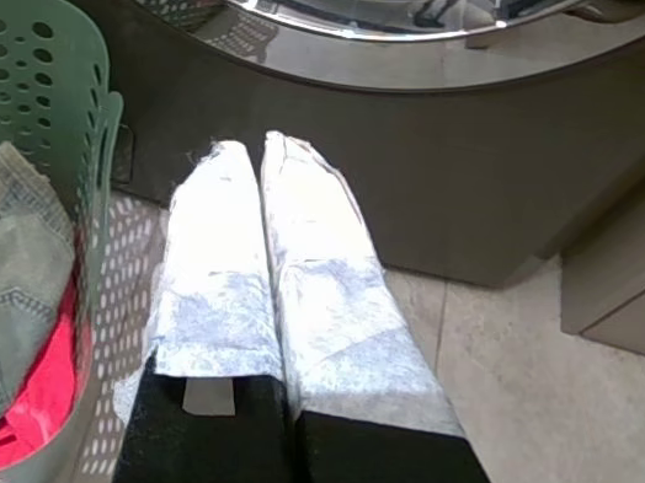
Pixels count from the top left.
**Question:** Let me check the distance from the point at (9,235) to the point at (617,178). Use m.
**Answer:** 0.523 metres

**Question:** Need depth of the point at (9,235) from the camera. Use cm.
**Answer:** 67.3 centimetres

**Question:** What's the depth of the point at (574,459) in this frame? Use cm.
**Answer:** 88.2 centimetres

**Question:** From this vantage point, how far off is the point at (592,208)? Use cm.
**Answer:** 77.6 centimetres

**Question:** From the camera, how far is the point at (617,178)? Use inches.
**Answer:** 28.4 inches

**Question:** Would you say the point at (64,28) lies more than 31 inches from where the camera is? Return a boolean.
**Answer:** false

